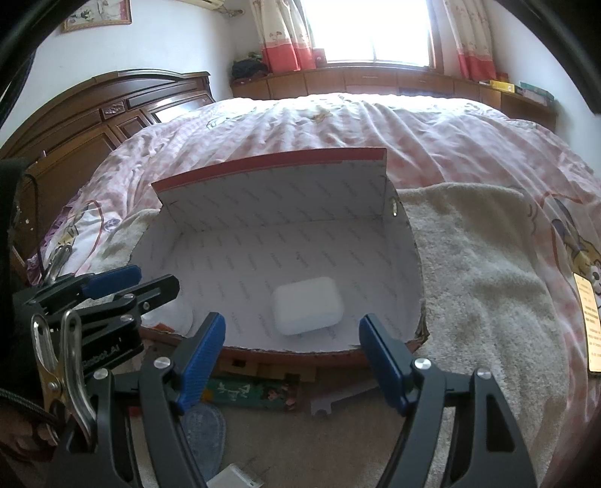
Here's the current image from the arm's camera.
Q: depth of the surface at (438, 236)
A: It's roughly 213 mm from the lens.
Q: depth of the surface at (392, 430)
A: It's roughly 113 mm from the lens.
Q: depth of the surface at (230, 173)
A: It's roughly 228 mm from the lens.
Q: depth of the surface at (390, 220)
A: It's roughly 211 mm from the lens.
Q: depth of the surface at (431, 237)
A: It's roughly 215 mm from the lens.
